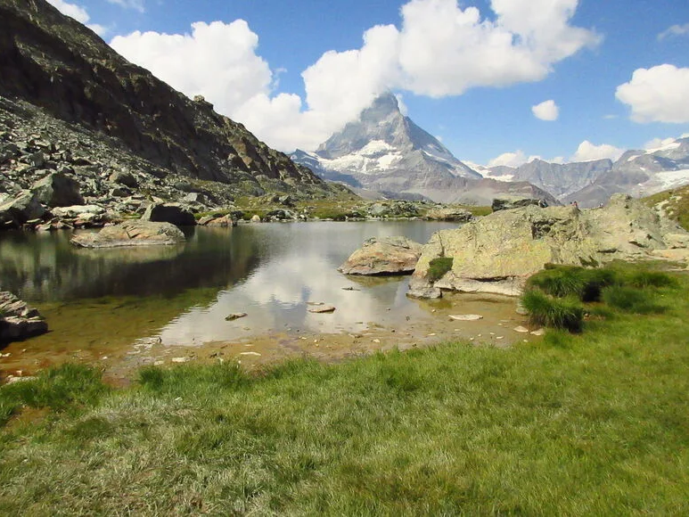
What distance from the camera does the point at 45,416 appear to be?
8217 mm

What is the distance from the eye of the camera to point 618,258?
2454 centimetres

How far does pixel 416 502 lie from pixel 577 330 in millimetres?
11670

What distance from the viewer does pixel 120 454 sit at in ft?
21.2

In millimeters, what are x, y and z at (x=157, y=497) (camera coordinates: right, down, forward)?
(-2494, 3188, 5534)

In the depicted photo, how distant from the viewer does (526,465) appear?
20.2 ft

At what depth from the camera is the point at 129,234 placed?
51716mm

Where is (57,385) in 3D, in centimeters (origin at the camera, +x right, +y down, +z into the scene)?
(-669, 297, 961)

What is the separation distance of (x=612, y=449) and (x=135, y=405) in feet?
28.0

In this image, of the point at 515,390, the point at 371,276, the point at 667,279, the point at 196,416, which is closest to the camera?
the point at 196,416

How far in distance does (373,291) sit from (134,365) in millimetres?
15748

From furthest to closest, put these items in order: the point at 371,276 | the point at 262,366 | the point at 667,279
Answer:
1. the point at 371,276
2. the point at 667,279
3. the point at 262,366

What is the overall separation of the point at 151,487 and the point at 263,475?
152cm

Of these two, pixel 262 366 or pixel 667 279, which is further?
pixel 667 279

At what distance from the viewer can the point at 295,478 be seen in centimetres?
607

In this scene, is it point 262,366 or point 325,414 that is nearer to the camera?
point 325,414

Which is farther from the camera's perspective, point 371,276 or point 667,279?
point 371,276

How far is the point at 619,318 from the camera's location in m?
15.5

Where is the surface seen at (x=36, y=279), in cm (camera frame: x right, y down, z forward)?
(-2135, 147, 2854)

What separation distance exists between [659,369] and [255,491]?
949 cm

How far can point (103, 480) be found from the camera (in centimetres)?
582

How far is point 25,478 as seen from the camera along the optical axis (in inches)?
228

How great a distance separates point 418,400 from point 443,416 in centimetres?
91
